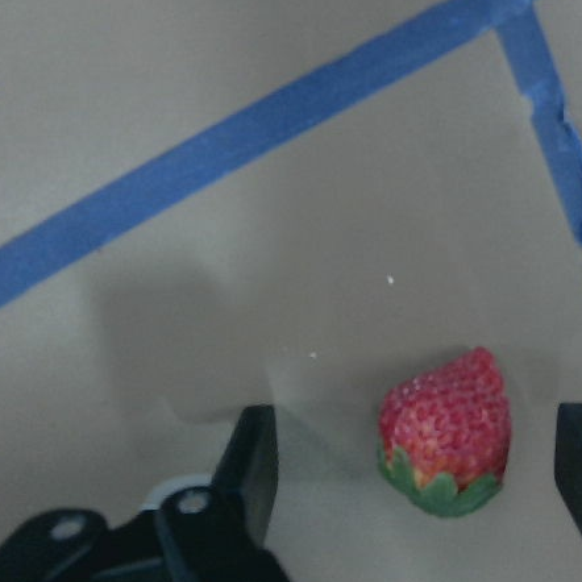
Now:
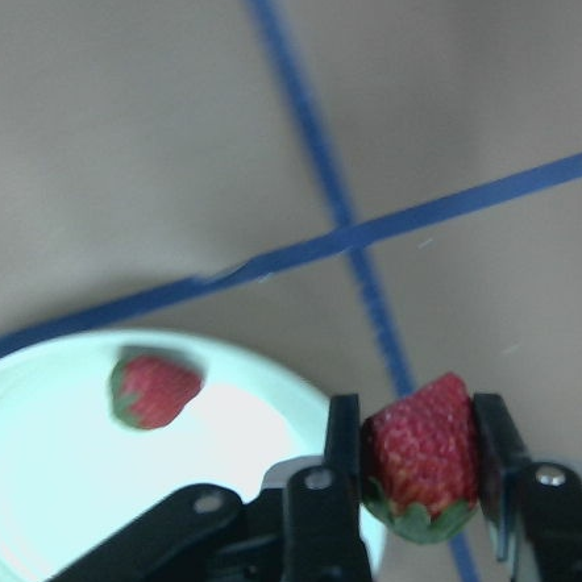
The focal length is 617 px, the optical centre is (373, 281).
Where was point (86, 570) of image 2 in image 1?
on the gripper
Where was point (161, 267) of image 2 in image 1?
out of view
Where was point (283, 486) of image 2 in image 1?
on the gripper
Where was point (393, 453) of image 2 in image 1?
moved
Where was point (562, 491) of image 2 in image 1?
on the gripper
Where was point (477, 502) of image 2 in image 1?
on the gripper
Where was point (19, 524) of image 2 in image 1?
out of view
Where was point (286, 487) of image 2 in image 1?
on the gripper
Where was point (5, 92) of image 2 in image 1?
out of view
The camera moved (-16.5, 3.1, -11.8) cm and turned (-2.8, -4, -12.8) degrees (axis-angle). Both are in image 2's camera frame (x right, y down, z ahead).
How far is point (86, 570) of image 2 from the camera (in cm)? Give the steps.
Same point in image 1: it moves with the camera, so can't triangulate
Estimated depth: about 8.9 cm
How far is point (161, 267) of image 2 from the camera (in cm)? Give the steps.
Same point in image 1: out of view, so can't triangulate
Estimated depth: about 24.1 cm
